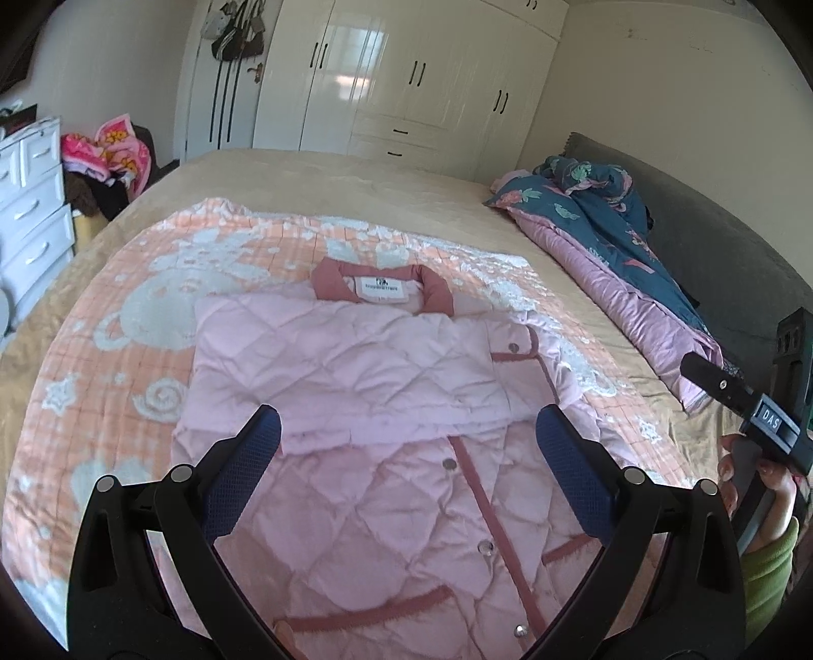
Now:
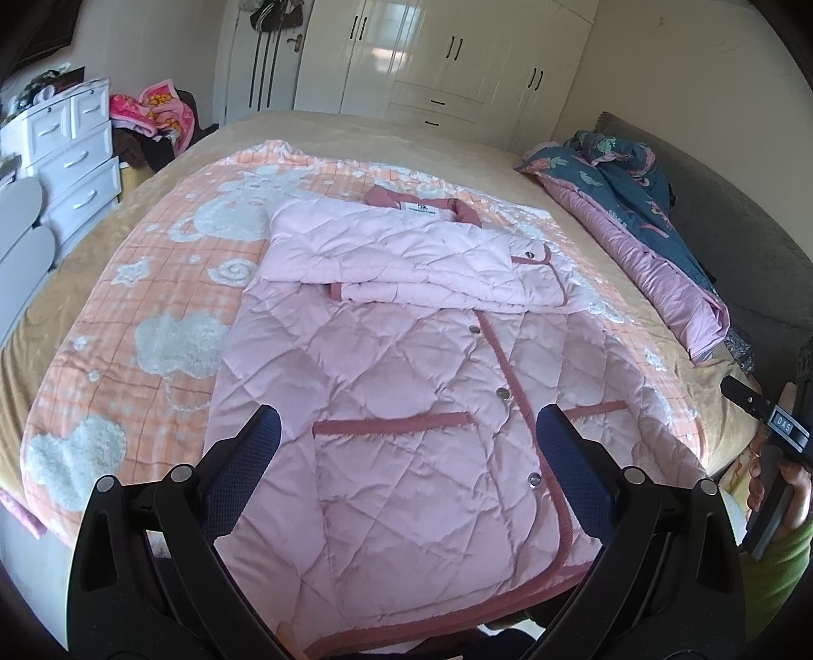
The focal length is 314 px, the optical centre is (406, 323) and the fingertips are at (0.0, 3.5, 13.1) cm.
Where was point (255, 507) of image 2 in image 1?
out of view
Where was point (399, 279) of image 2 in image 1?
[352, 426]
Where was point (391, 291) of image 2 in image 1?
[343, 437]
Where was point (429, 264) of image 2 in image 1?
[388, 402]
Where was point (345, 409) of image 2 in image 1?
[304, 605]
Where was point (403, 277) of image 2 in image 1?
[356, 424]
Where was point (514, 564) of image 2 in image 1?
out of view
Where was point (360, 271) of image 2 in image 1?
[302, 422]
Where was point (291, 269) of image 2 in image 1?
[218, 420]
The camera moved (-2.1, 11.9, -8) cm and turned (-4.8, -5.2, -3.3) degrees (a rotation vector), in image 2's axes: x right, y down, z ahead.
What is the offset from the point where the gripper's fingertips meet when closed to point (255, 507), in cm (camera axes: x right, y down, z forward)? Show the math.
Same point in image 1: out of view, so can't triangulate
Depth ≈ 16.2 cm
Right of the camera ≈ -9.9 cm
Down from the camera ≈ 12.1 cm
Offset = (right, down, depth) - fingertips = (-9.9, 12.1, 16.2) - (0.0, 3.5, 13.1) = (-9.9, 8.6, 3.1) cm
Between the fingers? no
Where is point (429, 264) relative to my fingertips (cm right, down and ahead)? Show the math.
Same point in image 1: (388, 402)
Lens distortion: small
Corrected for the turn = (388, 402) rotated by (4.8, 5.2, 3.3) degrees = (413, 374)
Parallax in y = 374 - 264 = 110 px
Pixels from centre = 374 - 323 = 51 px
Depth = (focal length · move down - pixels from centre · move ahead) / parallax = (314 · 11.9 - 51 · (-8)) / 110 = (3736.6 - (-408)) / 110 = 4144.6 / 110 = 37.7 cm
Right of the camera ≈ 2.8 cm
Down from the camera ≈ -7.3 cm
Offset = (right, down, depth) - fingertips = (2.8, -7.3, 37.7) - (0.0, 3.5, 13.1) = (2.8, -10.8, 24.6) cm
Between the fingers? no
